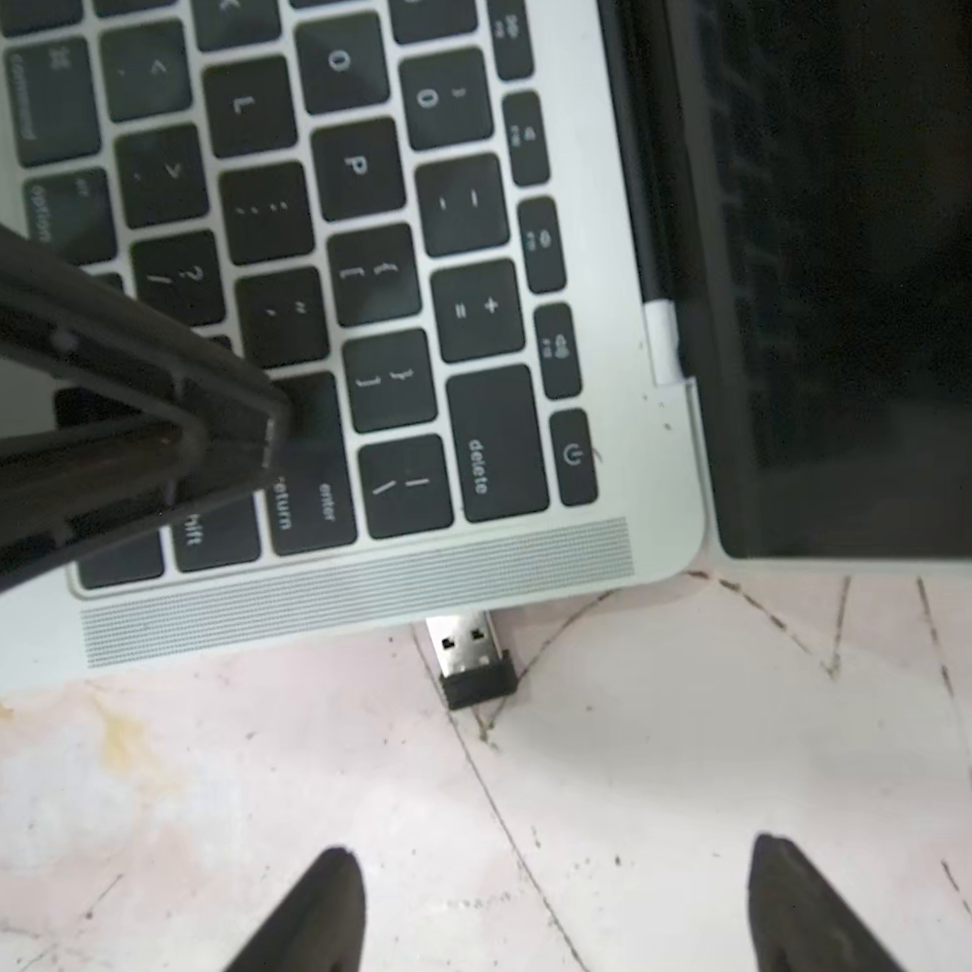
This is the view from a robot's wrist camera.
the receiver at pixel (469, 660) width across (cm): 1.4
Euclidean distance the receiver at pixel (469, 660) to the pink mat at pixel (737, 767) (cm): 5.9
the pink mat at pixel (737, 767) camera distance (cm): 13.5
